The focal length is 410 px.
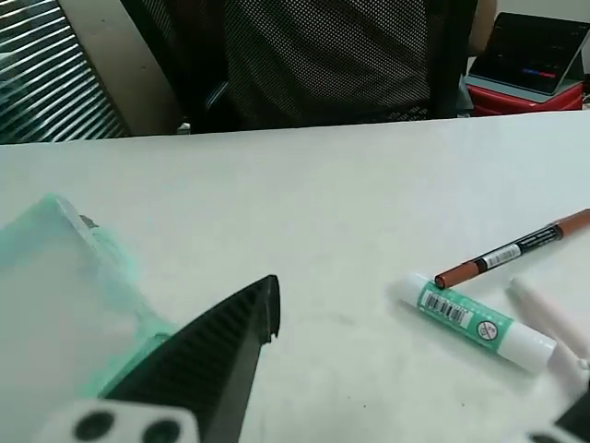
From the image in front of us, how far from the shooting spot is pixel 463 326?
0.231 metres

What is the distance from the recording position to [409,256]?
0.284 meters

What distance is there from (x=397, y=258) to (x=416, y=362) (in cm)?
7.4

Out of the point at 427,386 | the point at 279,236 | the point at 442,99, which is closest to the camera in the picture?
the point at 427,386

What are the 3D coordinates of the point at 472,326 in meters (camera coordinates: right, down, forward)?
(0.093, 0.057, 0.228)

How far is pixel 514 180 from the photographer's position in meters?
0.329

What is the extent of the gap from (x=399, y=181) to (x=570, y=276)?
137mm

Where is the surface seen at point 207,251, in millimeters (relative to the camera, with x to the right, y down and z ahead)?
(-69, 22, 304)

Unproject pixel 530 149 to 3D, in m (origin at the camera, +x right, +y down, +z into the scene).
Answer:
(0.195, -0.062, 0.357)

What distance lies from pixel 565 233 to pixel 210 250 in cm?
24.3

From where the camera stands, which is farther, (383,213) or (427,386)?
(383,213)

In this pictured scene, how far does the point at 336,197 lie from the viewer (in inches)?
13.19

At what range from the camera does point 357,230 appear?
0.306m

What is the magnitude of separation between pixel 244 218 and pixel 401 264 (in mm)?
126

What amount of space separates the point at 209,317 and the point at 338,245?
189mm

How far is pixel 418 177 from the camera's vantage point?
0.343m

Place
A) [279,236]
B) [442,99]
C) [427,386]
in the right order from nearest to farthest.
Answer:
[427,386] → [279,236] → [442,99]

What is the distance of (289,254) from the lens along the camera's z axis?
0.295m

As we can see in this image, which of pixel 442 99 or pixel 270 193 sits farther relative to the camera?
pixel 442 99

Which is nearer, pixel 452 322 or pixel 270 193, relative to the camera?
pixel 452 322

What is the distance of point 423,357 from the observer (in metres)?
0.231

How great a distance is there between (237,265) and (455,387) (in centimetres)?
15.6

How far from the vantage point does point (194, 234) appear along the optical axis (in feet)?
1.044
